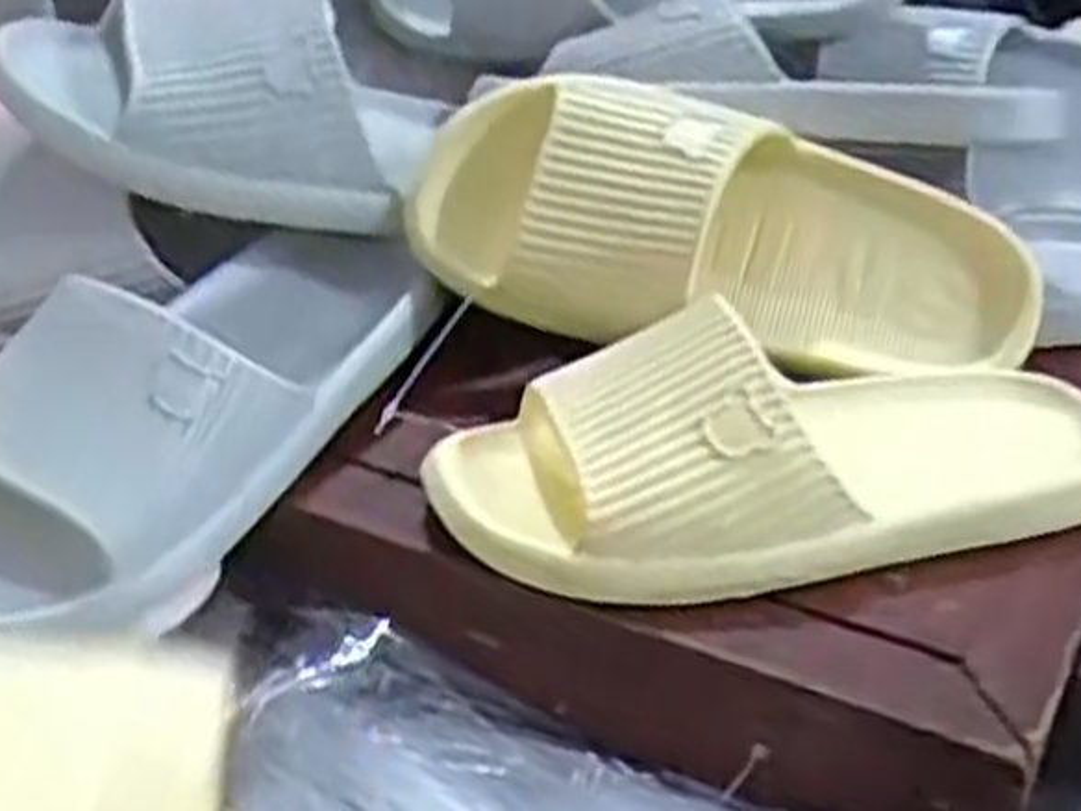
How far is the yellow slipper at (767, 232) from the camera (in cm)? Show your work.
Edges: (422, 172), (1043, 313)
True size parallel to the image plane: about 25.5 cm
Apparent size = sqrt((1043 - 422)^2 + (313 - 172)^2) = 637 px
Focal length: about 1410 px
Depth = focal length * true size / apparent size = 1410 * 25.5 / 637 = 56.4 cm
